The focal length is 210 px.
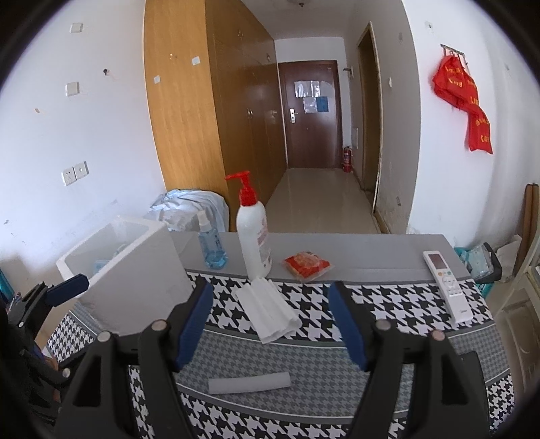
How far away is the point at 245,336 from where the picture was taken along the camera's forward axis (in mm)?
281

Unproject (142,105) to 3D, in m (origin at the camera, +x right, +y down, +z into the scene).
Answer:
(-0.968, -0.942, 1.128)

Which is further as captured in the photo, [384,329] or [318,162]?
[318,162]

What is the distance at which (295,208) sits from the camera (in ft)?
7.58

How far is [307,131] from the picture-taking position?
10.882ft

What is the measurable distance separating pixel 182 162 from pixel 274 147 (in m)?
1.72

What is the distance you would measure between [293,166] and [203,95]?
2778 millimetres

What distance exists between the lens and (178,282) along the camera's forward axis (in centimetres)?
30.4

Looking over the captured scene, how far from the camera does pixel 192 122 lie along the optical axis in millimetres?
1221

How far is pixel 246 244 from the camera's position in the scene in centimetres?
33.9

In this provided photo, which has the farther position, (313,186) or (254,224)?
(313,186)

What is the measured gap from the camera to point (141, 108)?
3.721 feet

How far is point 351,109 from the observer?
2.82 metres

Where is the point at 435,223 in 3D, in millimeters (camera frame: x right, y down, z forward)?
(1124, -44, 1083)

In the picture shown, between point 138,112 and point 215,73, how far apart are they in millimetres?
633

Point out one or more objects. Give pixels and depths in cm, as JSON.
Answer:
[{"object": "tall wooden wardrobe", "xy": [189, 111], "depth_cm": 118.3}, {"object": "white gauze roll", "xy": [249, 383], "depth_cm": 20.7}, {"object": "dark brown door", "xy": [311, 115], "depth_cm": 314.4}, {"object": "worktop", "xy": [371, 260], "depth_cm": 38.8}]

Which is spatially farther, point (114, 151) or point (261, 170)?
point (261, 170)

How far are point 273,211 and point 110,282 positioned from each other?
212.8 centimetres
